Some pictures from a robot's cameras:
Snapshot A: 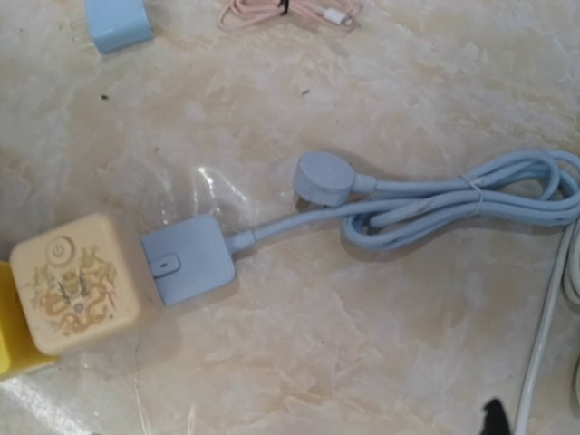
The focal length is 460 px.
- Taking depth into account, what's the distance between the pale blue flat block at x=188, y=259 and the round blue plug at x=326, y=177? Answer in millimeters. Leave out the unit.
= 94
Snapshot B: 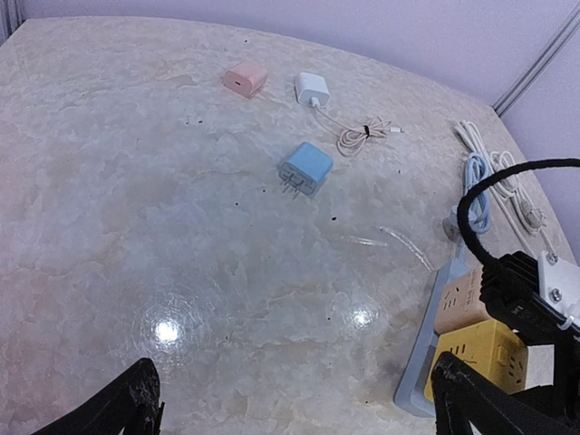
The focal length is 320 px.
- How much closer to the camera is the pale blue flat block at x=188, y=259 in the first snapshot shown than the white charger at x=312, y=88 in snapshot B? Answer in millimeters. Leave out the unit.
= 143
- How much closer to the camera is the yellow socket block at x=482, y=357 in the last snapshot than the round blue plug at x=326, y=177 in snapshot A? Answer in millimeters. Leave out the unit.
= 91
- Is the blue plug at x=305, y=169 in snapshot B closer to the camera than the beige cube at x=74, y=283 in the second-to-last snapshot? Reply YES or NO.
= NO.
